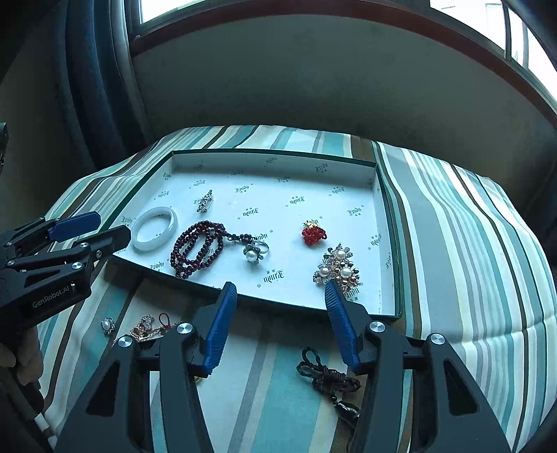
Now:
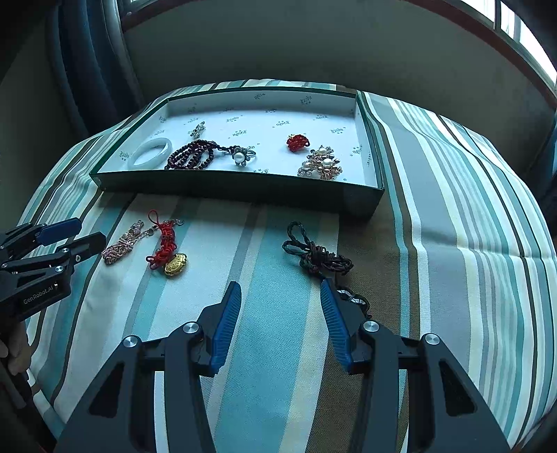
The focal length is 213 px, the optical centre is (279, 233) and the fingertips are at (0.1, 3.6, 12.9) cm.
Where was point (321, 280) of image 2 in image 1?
[331, 398]
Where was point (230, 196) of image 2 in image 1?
[244, 307]
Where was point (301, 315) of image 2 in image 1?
[310, 425]
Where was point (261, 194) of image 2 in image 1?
[276, 313]
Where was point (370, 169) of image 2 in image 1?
[389, 276]
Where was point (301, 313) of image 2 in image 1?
[310, 423]
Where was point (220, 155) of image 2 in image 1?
[230, 244]
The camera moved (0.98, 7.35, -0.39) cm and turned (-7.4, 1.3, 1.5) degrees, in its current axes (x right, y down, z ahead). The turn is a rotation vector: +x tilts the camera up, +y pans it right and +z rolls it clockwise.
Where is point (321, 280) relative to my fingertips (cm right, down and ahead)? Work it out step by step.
In image 1: (331, 398)
Lens distortion: too large to triangulate
Depth by eye: about 14.4 cm
Right of the camera = (x - centre x) * depth / focal length = (321 - 279) * 14.4 / 213 = 2.8 cm
Down from the camera = (y - centre y) * depth / focal length = (280 - 233) * 14.4 / 213 = 3.2 cm
Offset = (right, down, depth) - fingertips = (2.8, 3.2, 14.4) - (0.1, 3.6, 12.9) = (2.7, -0.4, 1.5) cm
Between the fingers? no
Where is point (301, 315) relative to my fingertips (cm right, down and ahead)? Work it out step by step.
In image 1: (310, 425)
Lens distortion: too large to triangulate
Depth by eye: about 13.1 cm
Right of the camera: about 1.4 cm
Down from the camera: about 5.3 cm
Offset = (right, down, depth) - fingertips = (1.4, 5.3, 13.1) - (0.1, 3.6, 12.9) = (1.3, 1.7, 0.2) cm
Between the fingers? maybe
